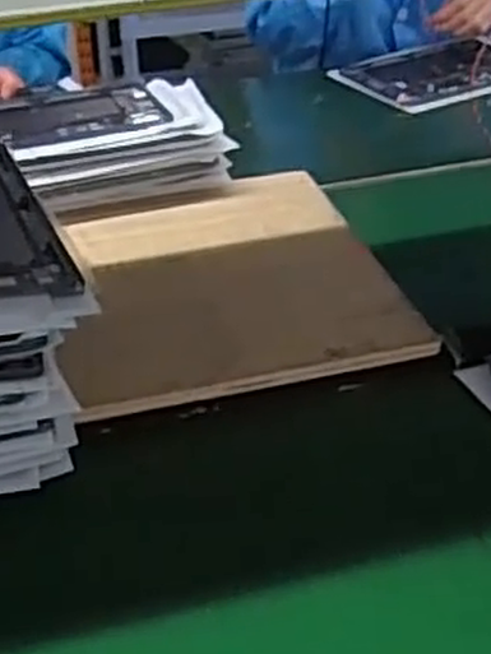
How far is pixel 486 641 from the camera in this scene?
1.926 feet

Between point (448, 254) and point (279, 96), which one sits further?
point (279, 96)

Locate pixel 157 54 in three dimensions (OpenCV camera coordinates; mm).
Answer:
(-268, -830, 2806)

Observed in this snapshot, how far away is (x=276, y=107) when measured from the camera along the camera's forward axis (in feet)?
5.070

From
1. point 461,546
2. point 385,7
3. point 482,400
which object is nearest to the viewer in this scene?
point 461,546

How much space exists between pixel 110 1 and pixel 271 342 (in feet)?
1.832

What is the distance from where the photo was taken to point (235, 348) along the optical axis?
0.795m

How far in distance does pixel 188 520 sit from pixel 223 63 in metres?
2.253

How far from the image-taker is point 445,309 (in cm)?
96.6

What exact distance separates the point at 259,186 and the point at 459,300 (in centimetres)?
24.1

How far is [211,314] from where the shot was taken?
0.822 m

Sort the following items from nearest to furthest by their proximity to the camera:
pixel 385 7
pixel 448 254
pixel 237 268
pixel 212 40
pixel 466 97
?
pixel 237 268, pixel 448 254, pixel 466 97, pixel 385 7, pixel 212 40

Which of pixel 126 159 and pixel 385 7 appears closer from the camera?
pixel 126 159

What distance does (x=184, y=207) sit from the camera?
975 millimetres

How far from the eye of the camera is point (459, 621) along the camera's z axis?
0.603 m

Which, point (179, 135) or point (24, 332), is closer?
point (24, 332)

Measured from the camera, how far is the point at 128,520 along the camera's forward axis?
2.516 ft

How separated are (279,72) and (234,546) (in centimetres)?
101.2

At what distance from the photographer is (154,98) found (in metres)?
1.059

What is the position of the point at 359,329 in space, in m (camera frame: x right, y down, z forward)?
(0.095, 0.002, 0.796)

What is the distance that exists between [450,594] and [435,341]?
0.236 m

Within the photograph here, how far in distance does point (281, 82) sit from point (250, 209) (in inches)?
24.51

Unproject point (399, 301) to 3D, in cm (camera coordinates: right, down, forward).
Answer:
(13.4, -2.3, 82.5)
